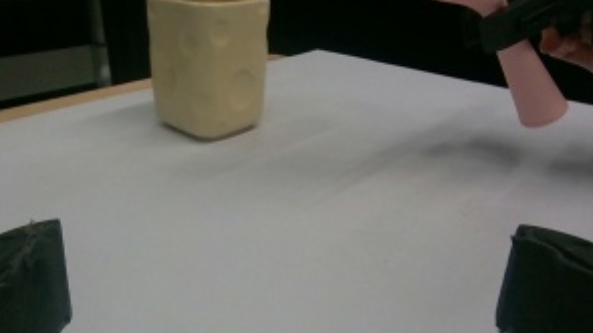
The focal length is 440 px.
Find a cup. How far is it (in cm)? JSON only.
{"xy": [208, 25], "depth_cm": 32.7}
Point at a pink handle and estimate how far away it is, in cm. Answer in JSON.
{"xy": [537, 95], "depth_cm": 30.3}
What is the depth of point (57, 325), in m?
0.08
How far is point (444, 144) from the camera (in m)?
0.40
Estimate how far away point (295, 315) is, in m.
0.21
